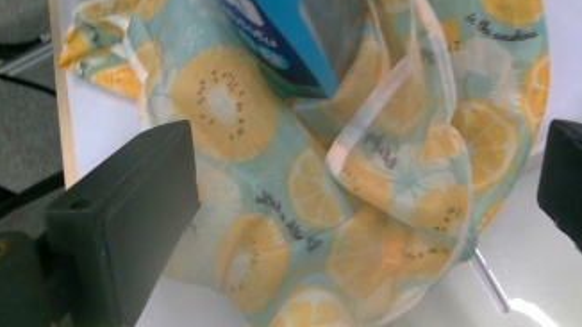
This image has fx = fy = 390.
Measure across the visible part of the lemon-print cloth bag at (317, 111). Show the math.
Real size ≈ 18.2 cm
Opposite edges: (140, 111), (543, 111)
Size in the image = 543 - 140 = 403 px
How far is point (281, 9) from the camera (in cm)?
11.6
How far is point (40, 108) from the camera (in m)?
1.179
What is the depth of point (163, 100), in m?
0.162
